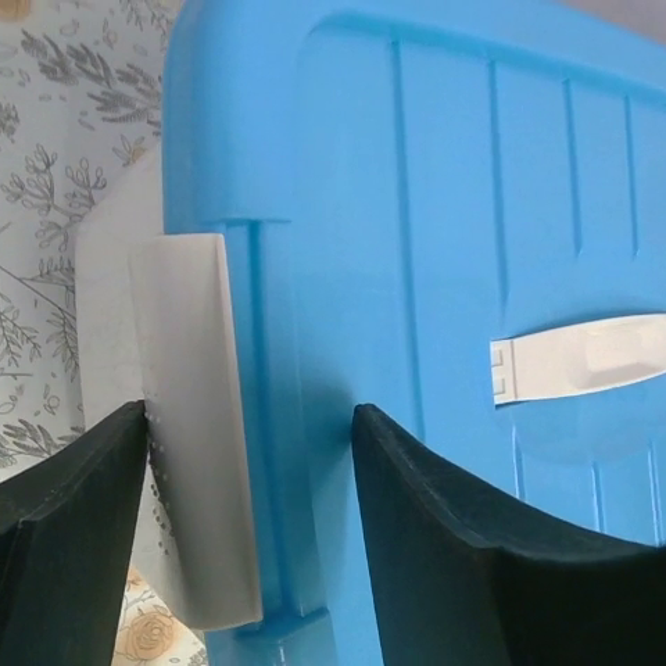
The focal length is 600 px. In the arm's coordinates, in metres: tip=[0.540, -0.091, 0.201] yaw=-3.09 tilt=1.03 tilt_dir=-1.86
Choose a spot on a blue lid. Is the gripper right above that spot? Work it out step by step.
Blue lid: pixel (476, 174)
Where the gripper would land: (252, 414)
Offset right in the picture ≈ 0.080 m
Offset up in the picture ≈ 0.075 m
Picture right, in the arm's axes = (cos(yaw), sin(yaw)) = (cos(-3.09), sin(-3.09)) = (-0.999, -0.052)
Picture up, in the arm's axes = (-sin(yaw), cos(yaw)) = (0.052, -0.999)
Move = offset right × picture right + offset up × picture up = 0.080 × (-0.999, -0.052) + 0.075 × (0.052, -0.999) = (-0.076, -0.079) m
New position = tip + move = (0.540, -0.091) + (-0.076, -0.079) = (0.464, -0.170) m
Length of the move = √((-0.076)² + (-0.079)²) = 0.110 m
Lined up (within 0.02 m)? 0.110 ≥ 0.02, so no
